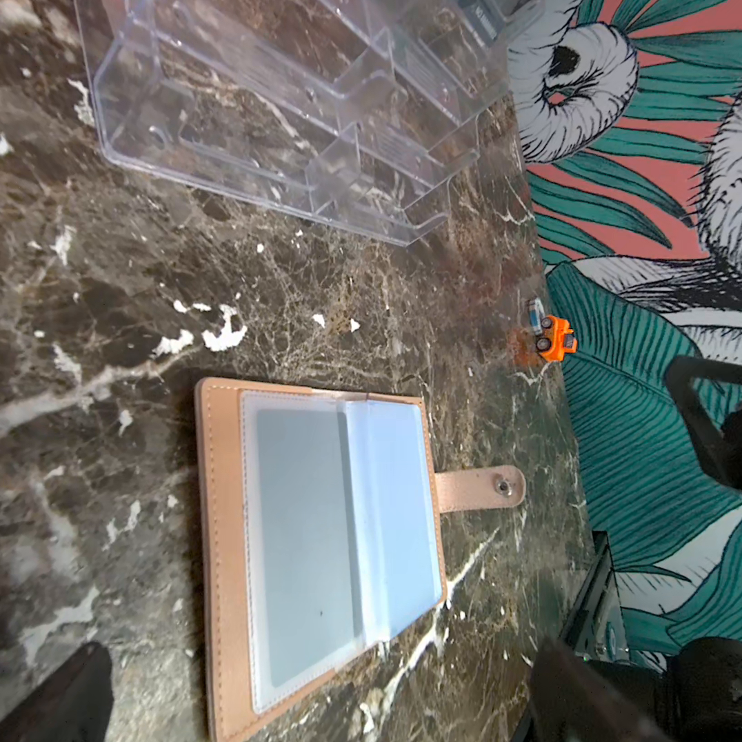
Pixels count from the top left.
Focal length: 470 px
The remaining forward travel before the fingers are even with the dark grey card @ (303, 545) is 66 millimeters.
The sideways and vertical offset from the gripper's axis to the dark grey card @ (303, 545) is 6 millimeters left and 32 millimeters down.
